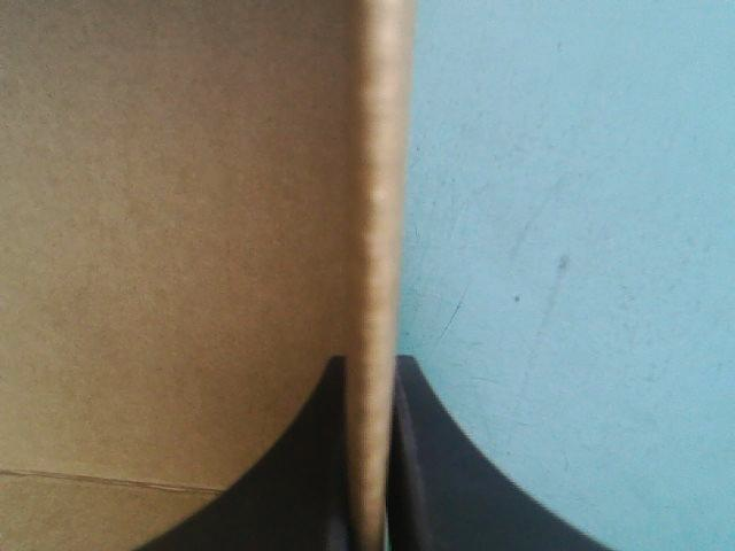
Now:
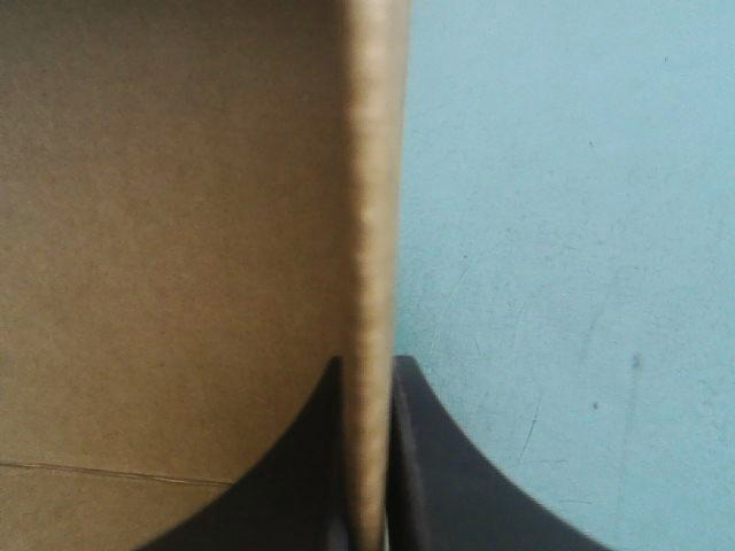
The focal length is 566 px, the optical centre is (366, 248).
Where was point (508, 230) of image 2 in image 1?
[462, 126]
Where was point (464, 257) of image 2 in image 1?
[416, 149]
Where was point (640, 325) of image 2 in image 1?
[573, 229]
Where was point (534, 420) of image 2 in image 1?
[458, 306]
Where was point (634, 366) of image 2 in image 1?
[560, 266]
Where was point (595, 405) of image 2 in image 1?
[517, 298]
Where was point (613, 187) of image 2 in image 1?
[573, 93]
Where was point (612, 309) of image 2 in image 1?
[550, 212]
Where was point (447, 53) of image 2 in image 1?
out of view
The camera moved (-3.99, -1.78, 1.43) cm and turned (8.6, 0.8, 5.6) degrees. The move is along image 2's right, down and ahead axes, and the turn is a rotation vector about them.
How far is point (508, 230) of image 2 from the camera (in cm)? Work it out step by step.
Same point in image 1: (462, 126)
Lens distortion: small
With the camera's turn undone = (462, 126) rotated by (-8.6, -0.8, -5.6) degrees = (444, 205)
Shift in x = 444 - 508 = -64 px
Pixels from centre = 444 - 366 = 78 px
Depth = (focal length * move right - pixels from centre * move ahead) / shift = (566 * (-3.99) - 78 * 1.43) / (-64) = (-2258.34 - 111.54) / (-64) = -2369.88 / (-64) = 37.0 cm
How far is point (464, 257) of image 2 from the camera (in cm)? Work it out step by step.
Same point in image 1: (416, 149)
Lens distortion: small
With the camera's turn undone = (416, 149) rotated by (-8.6, -0.8, -5.6) degrees = (402, 231)
Shift in x = 402 - 464 = -62 px
Pixels from centre = 402 - 366 = 36 px
Depth = (focal length * move right - pixels from centre * move ahead) / shift = (566 * (-3.99) - 36 * 1.43) / (-62) = (-2258.34 - 51.48) / (-62) = -2309.82 / (-62) = 37.3 cm
